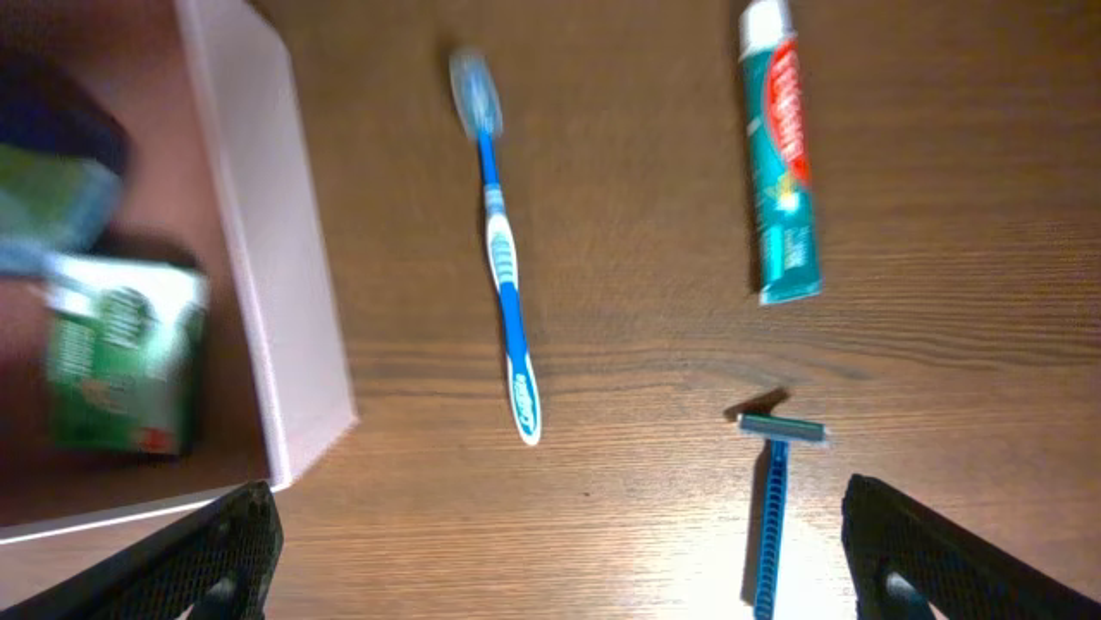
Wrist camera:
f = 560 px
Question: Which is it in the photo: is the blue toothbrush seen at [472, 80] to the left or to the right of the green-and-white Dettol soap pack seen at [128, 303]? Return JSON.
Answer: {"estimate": "right"}

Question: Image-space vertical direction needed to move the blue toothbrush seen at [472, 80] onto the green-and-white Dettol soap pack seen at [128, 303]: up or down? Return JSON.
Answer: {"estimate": "down"}

